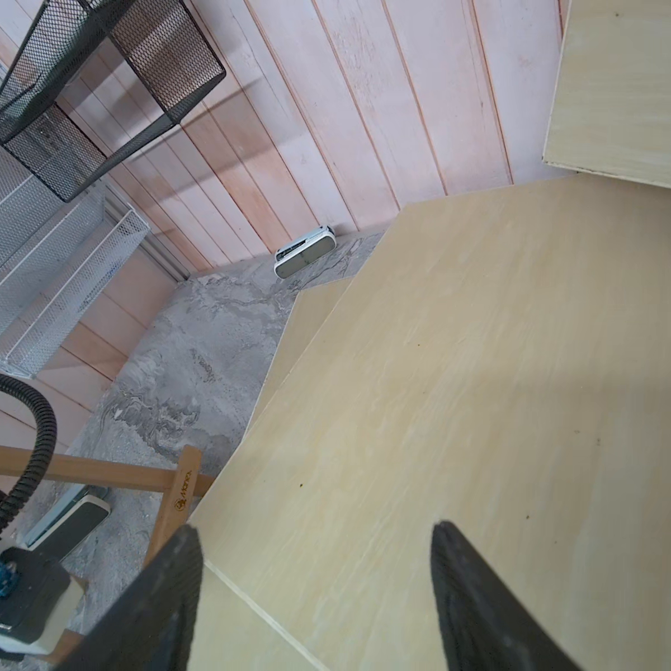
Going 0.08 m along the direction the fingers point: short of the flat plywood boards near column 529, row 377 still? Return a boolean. true
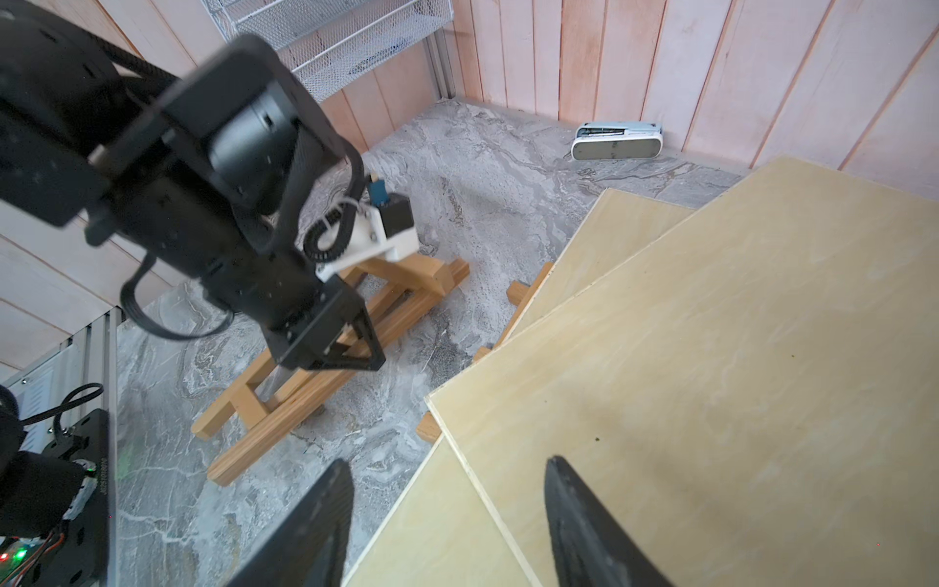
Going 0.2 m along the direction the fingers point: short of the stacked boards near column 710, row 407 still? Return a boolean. false
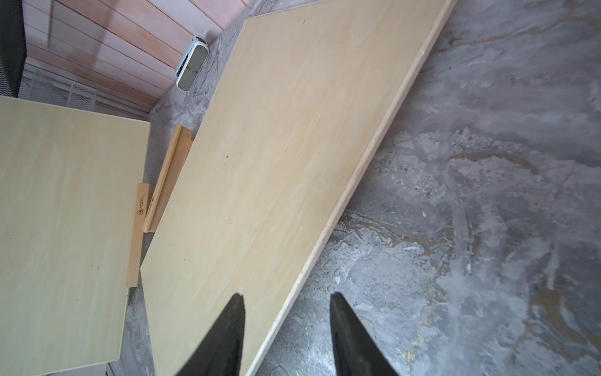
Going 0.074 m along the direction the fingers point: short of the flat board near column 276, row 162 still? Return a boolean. true
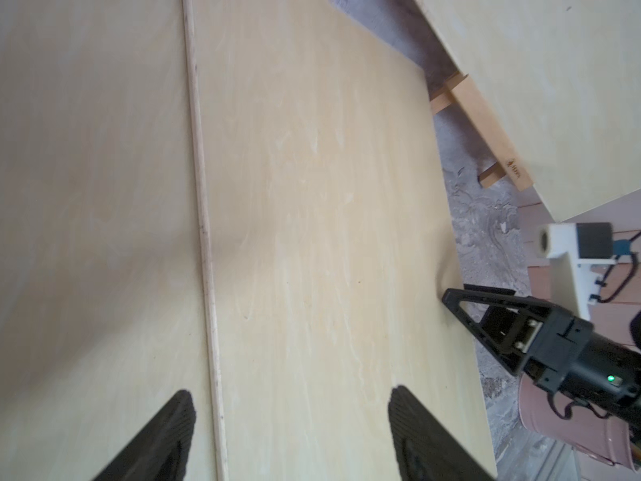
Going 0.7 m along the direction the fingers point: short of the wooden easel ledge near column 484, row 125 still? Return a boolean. false
